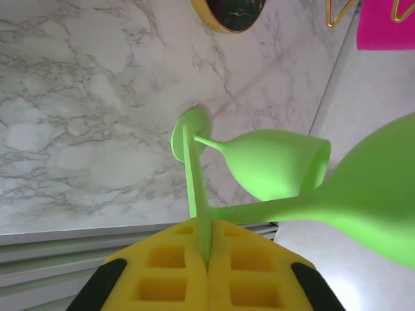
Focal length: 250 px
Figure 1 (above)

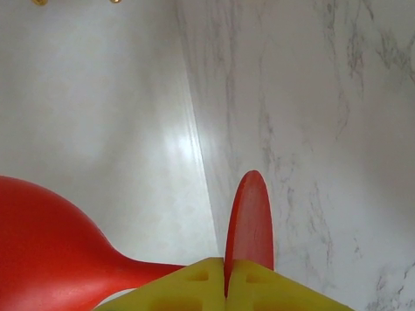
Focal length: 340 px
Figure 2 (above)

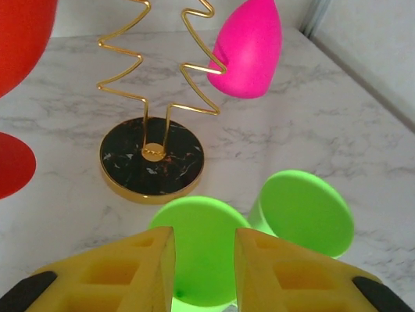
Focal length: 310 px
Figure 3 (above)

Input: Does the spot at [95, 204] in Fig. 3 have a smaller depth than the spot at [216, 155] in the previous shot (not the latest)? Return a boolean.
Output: true
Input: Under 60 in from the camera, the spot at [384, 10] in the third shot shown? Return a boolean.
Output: true
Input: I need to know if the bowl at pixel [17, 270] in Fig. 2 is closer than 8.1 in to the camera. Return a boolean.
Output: true
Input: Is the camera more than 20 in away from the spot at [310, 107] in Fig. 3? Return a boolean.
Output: true
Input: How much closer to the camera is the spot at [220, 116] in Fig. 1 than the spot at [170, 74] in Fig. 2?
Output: 11.0 in
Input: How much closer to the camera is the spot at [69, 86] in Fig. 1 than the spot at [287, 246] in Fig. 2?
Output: 6.5 in
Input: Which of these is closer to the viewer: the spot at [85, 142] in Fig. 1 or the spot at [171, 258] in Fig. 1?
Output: the spot at [171, 258] in Fig. 1
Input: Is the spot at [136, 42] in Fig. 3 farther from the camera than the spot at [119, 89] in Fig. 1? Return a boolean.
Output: true
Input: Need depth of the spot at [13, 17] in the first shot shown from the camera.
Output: 6.6 in
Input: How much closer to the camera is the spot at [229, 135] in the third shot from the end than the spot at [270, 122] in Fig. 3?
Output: 6.5 in
